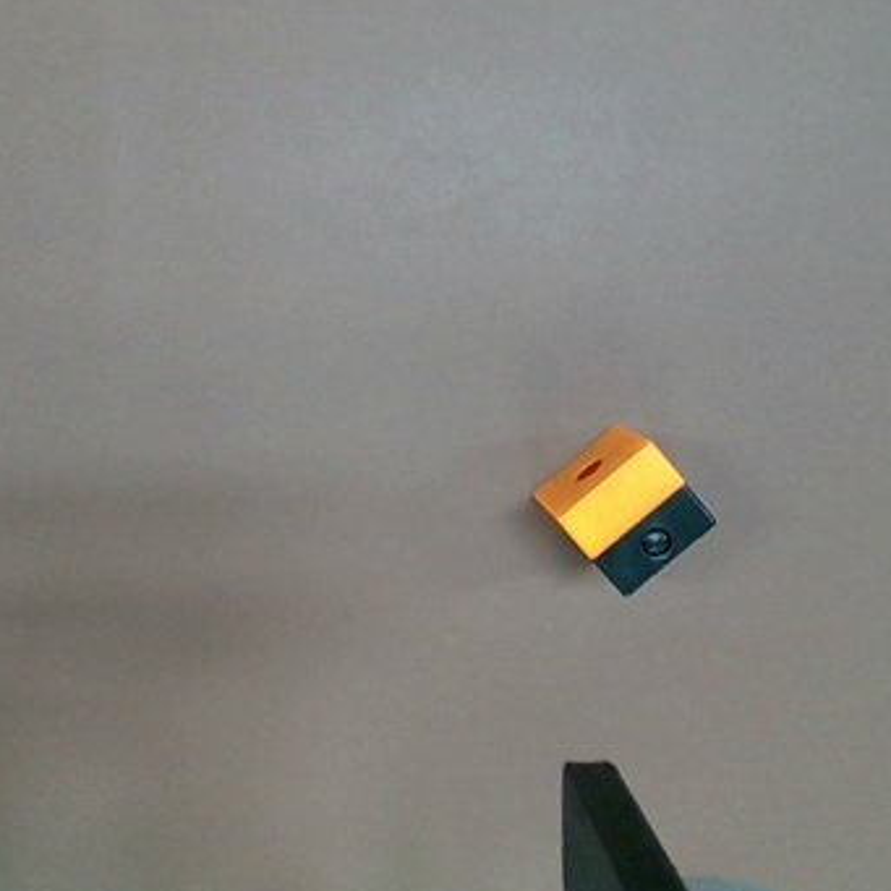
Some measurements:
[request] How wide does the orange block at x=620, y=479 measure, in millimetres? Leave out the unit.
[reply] 70
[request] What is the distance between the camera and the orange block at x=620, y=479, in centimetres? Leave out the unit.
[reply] 58.7
